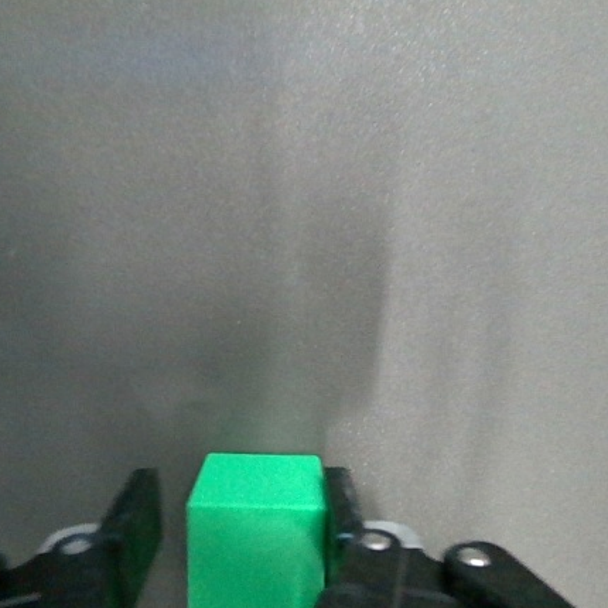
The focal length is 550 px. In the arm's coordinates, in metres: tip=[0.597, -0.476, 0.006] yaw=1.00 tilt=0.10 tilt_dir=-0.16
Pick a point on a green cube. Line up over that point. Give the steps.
Green cube: at (258, 506)
Spot straight below the gripper: (241, 521)
Error right in the image ≈ 0.005 m
Error up in the image ≈ 0.019 m
Image right, in the arm's axes = (cos(yaw), sin(yaw)) = (cos(1.00), sin(1.00)) = (0.540, 0.841)
Image up, in the arm's axes = (-sin(yaw), cos(yaw)) = (-0.841, 0.540)
Move = error right × image right + error up × image up = 0.005 × (0.540, 0.841) + 0.019 × (-0.841, 0.540) = (-0.013, 0.014) m
Goal = tip + move = (0.597, -0.476) + (-0.013, 0.014) = (0.584, -0.462) m
Distance to move = √((-0.013)² + 0.014²) = 0.019 m
Lined up before moving (within 0.02 m)? 0.019 < 0.02, so yes
